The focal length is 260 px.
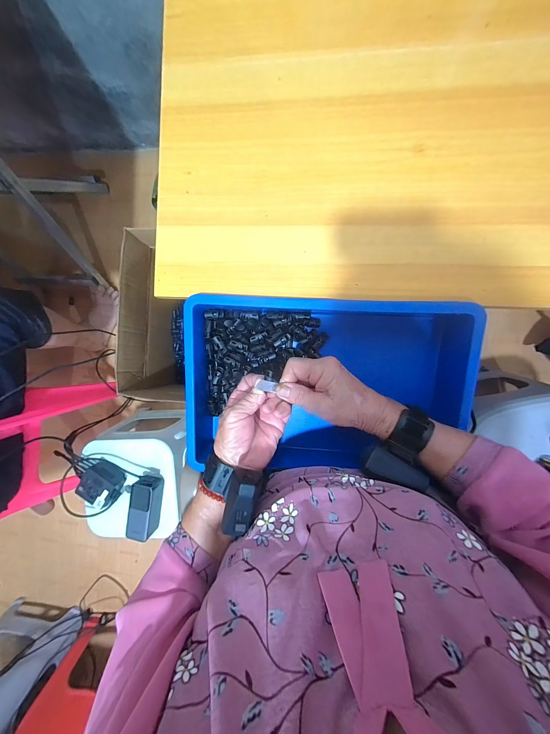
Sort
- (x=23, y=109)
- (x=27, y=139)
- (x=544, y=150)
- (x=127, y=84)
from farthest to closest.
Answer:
(x=27, y=139)
(x=23, y=109)
(x=127, y=84)
(x=544, y=150)

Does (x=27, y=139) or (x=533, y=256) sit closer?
(x=533, y=256)

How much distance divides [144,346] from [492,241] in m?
0.710

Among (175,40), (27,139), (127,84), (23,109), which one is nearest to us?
(175,40)

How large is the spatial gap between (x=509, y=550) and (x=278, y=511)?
0.707ft

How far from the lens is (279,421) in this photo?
0.340 meters

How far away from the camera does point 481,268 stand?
30.9cm

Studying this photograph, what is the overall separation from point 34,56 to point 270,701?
1.211 m

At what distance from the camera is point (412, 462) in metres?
0.292

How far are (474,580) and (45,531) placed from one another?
1.422 m

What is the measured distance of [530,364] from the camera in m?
0.772

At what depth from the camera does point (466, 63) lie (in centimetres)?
30.8

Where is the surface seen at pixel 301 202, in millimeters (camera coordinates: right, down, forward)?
(34, -209, 331)

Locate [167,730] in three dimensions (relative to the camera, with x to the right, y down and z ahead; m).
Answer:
(-0.069, 0.231, 0.166)

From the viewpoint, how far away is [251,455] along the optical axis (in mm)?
314

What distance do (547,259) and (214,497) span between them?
0.470 meters

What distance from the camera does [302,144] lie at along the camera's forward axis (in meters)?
0.327

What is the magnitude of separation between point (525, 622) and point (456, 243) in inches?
13.74

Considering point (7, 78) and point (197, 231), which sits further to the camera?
point (7, 78)

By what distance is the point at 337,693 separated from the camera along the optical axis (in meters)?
0.154

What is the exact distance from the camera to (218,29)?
0.341 meters

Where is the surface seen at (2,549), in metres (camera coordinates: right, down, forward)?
(-1.071, 0.717, 1.024)

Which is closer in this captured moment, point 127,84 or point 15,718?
point 127,84
